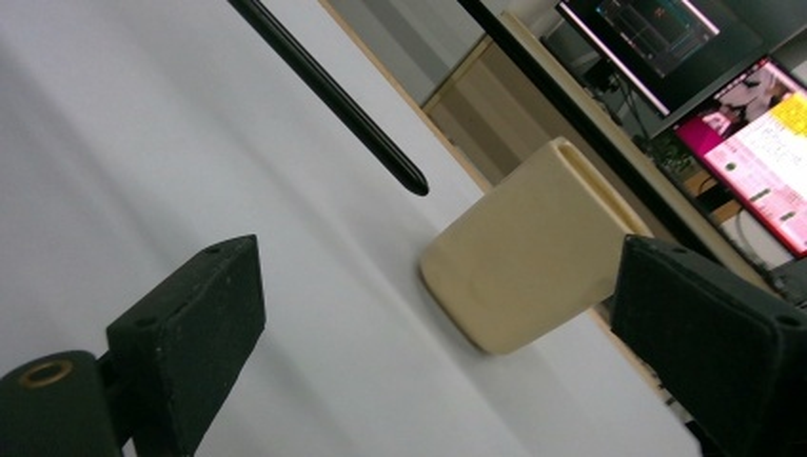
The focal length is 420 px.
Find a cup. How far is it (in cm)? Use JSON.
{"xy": [518, 265], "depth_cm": 21.5}
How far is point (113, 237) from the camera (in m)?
0.144
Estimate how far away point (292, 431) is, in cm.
14.3
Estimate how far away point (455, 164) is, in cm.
43.0
